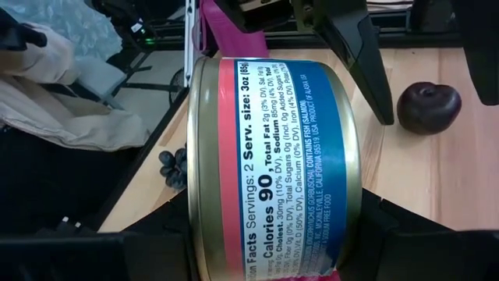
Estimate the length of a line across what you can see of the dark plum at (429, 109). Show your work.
True size ≈ 5.5 cm
Edges: (429, 82), (429, 134)
Size in the image = 134 - 82 = 52 px
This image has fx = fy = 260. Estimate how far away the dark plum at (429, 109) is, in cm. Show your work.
Depth = focal length * true size / size in the image = 260 * 5.5 / 52 = 27.5 cm
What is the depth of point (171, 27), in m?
0.60
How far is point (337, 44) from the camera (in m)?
0.14
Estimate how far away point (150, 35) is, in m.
0.60
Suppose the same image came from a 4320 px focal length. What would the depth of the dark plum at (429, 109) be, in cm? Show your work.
Depth = focal length * true size / size in the image = 4320 * 5.5 / 52 = 456.9 cm
